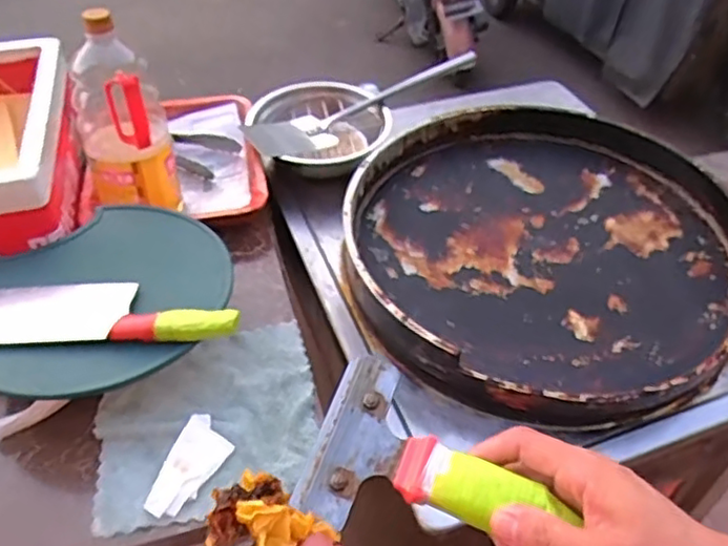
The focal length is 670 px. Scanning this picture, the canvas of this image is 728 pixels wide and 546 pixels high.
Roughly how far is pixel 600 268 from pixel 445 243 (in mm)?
214

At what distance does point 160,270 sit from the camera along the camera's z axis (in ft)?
2.586

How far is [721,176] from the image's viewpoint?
261.5 centimetres

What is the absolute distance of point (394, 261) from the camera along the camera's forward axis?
913 mm

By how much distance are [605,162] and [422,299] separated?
1.438 feet

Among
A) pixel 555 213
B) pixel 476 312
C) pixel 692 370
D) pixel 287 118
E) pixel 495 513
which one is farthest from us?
pixel 287 118

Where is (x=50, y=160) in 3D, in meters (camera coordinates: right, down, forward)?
(-0.389, -0.141, 0.849)

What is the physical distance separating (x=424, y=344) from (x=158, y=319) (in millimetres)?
291

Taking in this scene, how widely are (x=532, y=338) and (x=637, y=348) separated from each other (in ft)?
0.417

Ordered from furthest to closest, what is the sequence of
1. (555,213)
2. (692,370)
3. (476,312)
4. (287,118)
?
(287,118) → (555,213) → (476,312) → (692,370)

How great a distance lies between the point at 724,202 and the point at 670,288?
0.573ft

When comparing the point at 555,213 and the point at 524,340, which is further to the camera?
the point at 555,213

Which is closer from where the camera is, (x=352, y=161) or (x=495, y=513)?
(x=495, y=513)

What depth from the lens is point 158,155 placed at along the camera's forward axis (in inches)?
35.87

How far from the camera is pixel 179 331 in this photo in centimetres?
68.7

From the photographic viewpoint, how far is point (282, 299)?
88.2cm

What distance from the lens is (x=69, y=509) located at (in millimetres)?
661

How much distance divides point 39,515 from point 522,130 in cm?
87.9

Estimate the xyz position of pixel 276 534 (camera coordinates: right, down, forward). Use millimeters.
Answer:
(-41, 124, 321)

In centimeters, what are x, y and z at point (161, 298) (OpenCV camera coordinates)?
(-22.6, 2.9, 75.7)

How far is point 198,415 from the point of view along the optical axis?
0.722 m

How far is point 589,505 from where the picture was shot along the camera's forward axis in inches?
13.00
